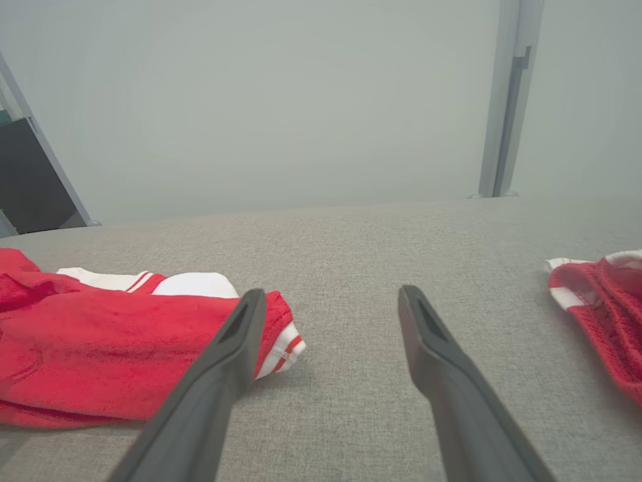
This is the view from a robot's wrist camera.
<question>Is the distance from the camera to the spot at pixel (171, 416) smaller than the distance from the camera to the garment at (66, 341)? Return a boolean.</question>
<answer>True</answer>
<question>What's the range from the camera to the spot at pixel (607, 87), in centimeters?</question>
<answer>55.0</answer>
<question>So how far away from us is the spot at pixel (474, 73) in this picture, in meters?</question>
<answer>0.574</answer>
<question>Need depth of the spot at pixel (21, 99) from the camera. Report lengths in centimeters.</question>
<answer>67.4</answer>
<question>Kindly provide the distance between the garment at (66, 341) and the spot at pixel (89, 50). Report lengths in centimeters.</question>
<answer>64.8</answer>
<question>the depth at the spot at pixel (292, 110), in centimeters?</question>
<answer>64.6</answer>
